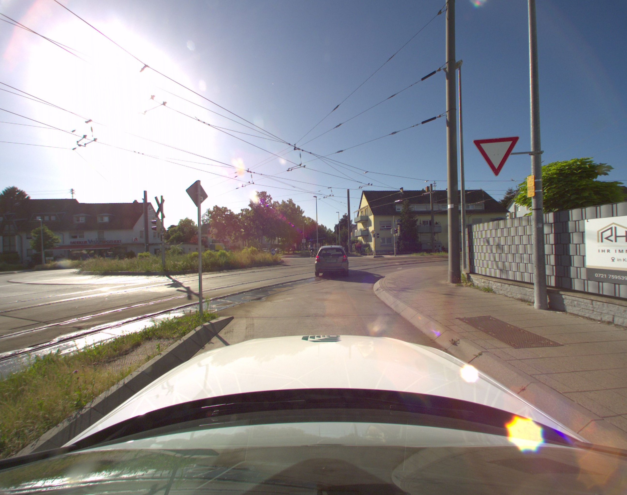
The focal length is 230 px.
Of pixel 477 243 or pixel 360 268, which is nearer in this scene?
pixel 477 243

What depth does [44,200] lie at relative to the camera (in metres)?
43.7

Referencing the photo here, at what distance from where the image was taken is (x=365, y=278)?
10890mm

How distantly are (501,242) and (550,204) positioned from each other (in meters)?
1.94

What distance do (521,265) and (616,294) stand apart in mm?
1665

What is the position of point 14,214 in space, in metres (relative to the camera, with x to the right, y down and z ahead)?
(-52.29, -5.33, 40.43)

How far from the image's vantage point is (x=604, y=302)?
3633 millimetres

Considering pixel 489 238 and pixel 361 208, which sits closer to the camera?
pixel 489 238

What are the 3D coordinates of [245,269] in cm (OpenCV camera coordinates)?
(-484, 157, 1570)

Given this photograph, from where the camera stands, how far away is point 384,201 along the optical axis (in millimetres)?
42705

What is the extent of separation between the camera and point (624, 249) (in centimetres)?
344

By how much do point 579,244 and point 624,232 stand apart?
0.63 meters

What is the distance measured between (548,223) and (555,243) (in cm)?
39

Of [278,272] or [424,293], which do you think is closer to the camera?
[424,293]

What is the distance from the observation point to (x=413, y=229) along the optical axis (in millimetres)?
35122

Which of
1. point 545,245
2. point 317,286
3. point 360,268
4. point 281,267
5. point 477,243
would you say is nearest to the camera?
point 545,245

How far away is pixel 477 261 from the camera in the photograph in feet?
22.0

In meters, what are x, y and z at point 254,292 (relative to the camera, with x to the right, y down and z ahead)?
(-2.16, 1.56, 7.96)

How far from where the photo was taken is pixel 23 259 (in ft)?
126

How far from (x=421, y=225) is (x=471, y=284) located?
115 feet

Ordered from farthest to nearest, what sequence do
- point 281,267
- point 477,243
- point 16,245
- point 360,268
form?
1. point 16,245
2. point 281,267
3. point 360,268
4. point 477,243

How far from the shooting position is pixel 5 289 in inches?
380

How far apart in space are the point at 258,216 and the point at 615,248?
155 ft
